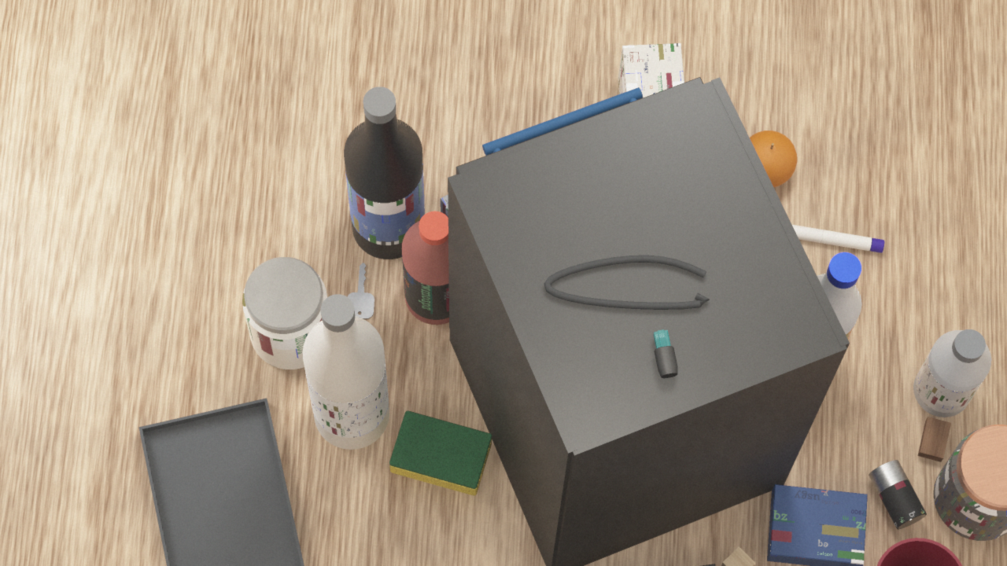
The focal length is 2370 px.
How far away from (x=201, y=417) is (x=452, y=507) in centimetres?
26.7

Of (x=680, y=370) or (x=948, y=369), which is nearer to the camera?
(x=680, y=370)

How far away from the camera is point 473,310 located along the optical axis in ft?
7.11

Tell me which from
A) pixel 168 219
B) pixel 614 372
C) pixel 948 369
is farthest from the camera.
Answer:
pixel 168 219

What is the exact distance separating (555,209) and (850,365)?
522 millimetres

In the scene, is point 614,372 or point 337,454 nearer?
point 614,372

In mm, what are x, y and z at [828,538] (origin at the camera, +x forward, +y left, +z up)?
(2316, -318, -250)

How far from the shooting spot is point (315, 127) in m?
2.49

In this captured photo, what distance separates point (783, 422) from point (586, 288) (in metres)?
0.26

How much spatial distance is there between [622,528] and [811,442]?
24.6cm

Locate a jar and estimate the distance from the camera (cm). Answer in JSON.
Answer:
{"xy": [282, 309], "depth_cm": 229.6}

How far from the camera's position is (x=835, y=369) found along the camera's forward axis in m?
2.02

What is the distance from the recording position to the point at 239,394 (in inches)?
93.96

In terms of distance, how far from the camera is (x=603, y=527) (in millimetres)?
2212

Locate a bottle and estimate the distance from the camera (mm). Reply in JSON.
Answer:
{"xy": [383, 177], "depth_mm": 2257}

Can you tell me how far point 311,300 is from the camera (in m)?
2.30

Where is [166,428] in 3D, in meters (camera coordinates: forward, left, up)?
(2.369, 0.337, -0.145)

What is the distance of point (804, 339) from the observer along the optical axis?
6.484ft

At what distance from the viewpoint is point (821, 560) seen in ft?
7.57
